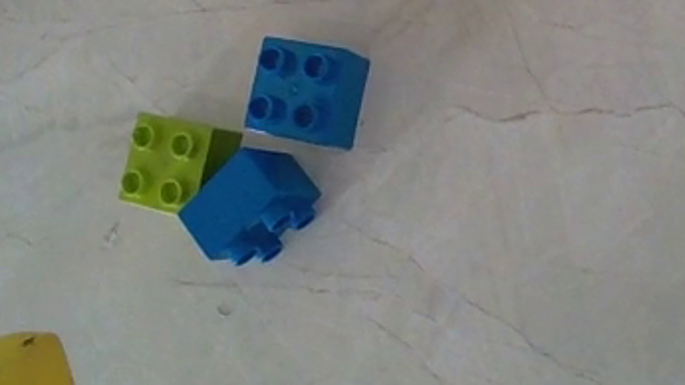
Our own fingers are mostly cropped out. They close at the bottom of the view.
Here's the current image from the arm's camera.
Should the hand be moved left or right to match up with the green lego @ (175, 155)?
left
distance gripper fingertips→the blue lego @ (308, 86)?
16.4 centimetres
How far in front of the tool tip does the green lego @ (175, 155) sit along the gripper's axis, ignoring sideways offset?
15.2 centimetres
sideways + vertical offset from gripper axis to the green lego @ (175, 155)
8.2 centimetres left; 6.5 centimetres down
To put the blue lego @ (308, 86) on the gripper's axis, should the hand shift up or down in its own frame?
down
